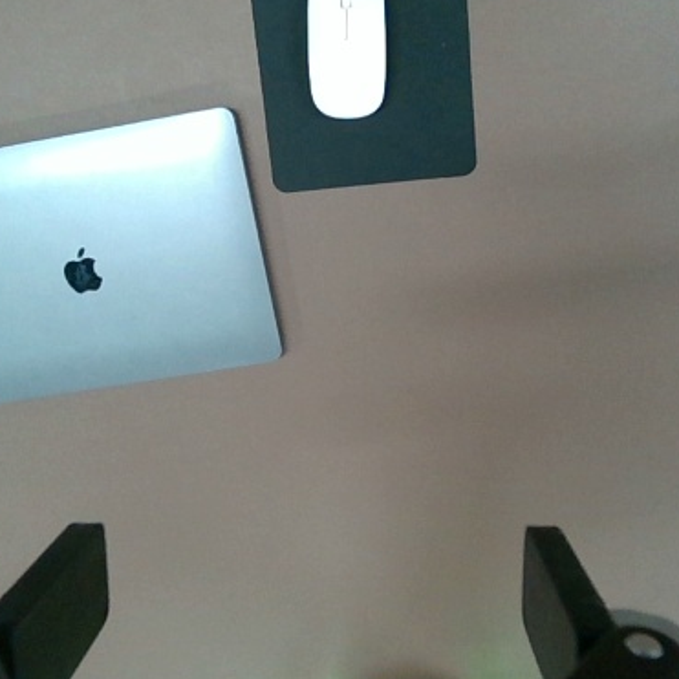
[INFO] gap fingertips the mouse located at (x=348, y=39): 0.44 metres.
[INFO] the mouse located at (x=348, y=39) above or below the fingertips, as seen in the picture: Above.
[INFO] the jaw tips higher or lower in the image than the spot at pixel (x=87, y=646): Higher.
